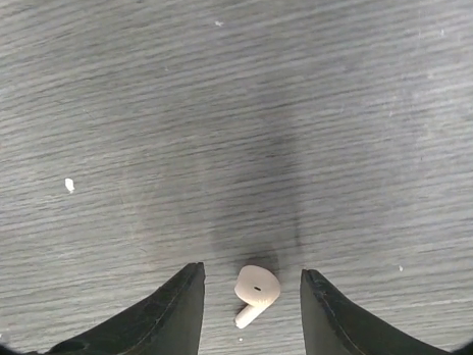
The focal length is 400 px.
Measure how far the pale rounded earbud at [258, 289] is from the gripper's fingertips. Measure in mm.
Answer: Something like 8mm.
